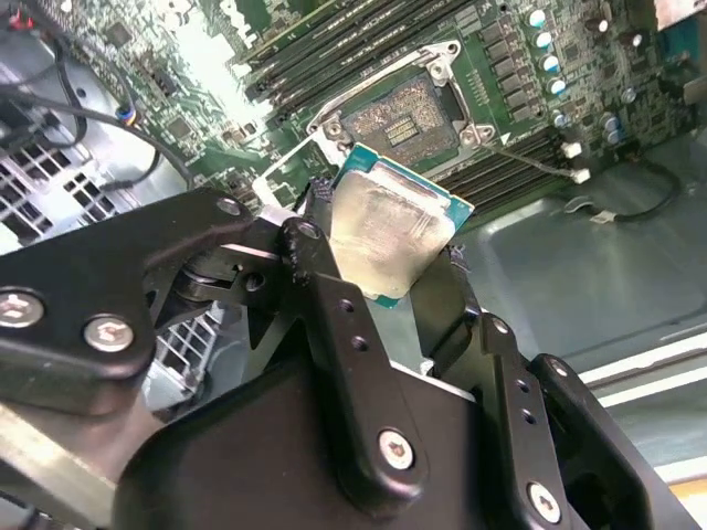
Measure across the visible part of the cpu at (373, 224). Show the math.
True size ≈ 4.1 cm
Opposite edges: (331, 200), (433, 259)
Size in the image = √((433 − 331)² + (259 − 200)²) = 118 px
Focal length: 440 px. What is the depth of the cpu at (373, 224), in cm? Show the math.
Distance from the camera = focal length × true size ÷ size in the image = 440 × 4.1 ÷ 118 = 15.3 cm
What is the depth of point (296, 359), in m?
0.08
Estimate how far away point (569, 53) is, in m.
0.25
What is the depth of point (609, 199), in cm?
27.0
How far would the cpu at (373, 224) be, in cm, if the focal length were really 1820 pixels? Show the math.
Distance from the camera = focal length × true size ÷ size in the image = 1820 × 4.1 ÷ 118 = 63.2 cm
